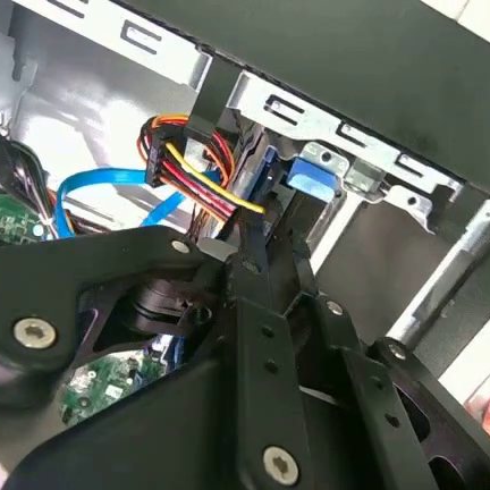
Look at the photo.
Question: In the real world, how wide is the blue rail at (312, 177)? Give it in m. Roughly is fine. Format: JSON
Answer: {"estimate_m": 0.01}

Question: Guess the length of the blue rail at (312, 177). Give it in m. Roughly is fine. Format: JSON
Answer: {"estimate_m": 0.02}

